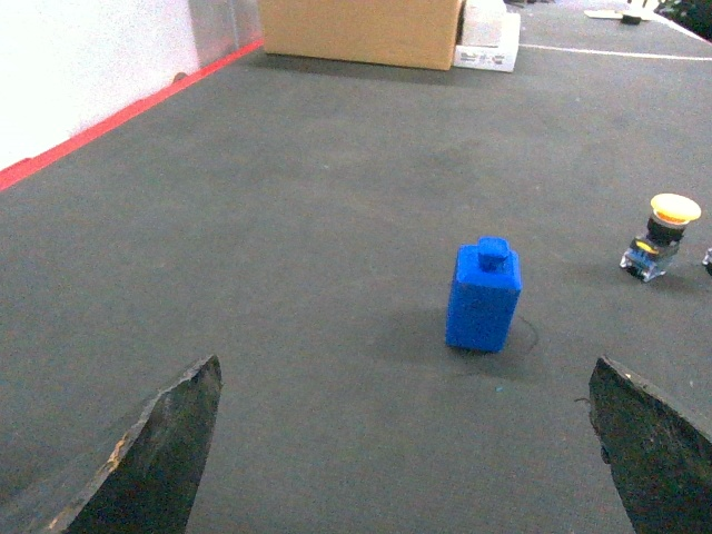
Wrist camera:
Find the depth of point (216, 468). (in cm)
Roughly 28.5 centimeters
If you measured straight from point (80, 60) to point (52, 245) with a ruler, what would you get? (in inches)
Roughly 15.3 inches
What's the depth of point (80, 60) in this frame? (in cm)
Roughly 68.7 centimeters
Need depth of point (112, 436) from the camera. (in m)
Roughly 0.071 meters
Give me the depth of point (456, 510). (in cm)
Roughly 26.9 centimeters
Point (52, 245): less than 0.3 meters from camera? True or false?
False
